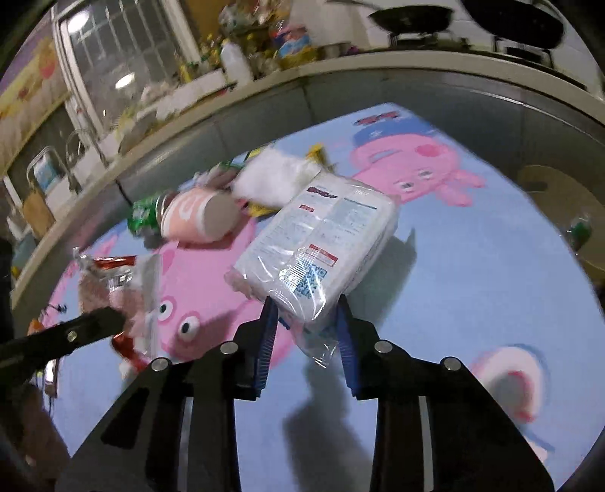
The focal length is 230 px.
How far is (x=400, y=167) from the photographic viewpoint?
23.6cm

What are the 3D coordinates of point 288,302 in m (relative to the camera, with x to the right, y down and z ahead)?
(-0.009, 0.029, 0.120)

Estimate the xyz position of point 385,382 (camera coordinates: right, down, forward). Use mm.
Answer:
(26, 43, 62)

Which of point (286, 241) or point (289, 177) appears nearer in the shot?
point (286, 241)

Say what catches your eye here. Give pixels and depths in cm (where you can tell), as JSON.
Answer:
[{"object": "sink", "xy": [74, 183]}, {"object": "white tissue pack", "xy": [321, 242], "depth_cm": 13.1}, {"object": "small yellow wrapper", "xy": [318, 153], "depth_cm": 25.4}, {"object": "round wooden stool", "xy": [567, 212]}]

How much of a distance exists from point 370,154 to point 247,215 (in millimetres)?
171

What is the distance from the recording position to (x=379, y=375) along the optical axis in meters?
0.066

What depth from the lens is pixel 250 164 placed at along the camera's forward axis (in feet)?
0.897

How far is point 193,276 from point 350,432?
20.1 centimetres

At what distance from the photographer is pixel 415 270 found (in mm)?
155

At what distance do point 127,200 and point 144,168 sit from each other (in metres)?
0.120

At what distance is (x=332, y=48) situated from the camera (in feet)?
2.614

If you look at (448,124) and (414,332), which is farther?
(448,124)

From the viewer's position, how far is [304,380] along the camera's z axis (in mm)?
130

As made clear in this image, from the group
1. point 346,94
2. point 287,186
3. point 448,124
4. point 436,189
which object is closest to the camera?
point 436,189

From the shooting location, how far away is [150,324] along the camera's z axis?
0.405 ft

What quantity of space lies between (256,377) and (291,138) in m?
0.402

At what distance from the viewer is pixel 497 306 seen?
0.114 metres
